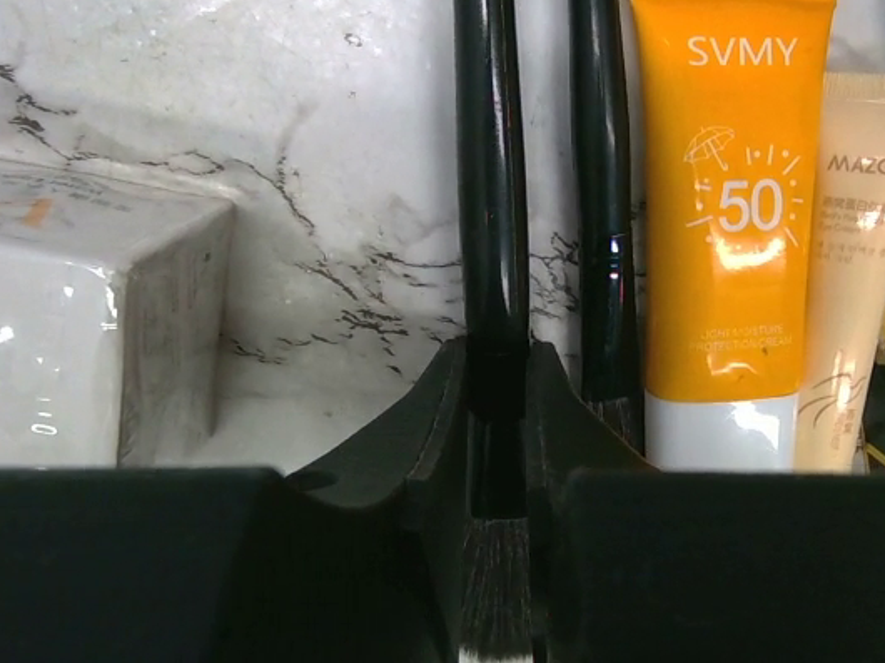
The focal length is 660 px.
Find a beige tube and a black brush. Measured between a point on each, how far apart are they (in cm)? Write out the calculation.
Beige tube: at (884, 122), depth ≈ 14.0 cm
Black brush: at (598, 77), depth ≈ 13.2 cm
Difference in the image plane ≈ 6.3 cm
Depth difference = 14.0 - 13.2 = 0.8 cm
Straight-line distance = √(difference in the image plane² + depth difference²) = √(6.3² + 0.8²) = 6.4 cm
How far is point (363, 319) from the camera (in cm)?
14.8
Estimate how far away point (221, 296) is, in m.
0.139
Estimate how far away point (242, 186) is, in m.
0.136
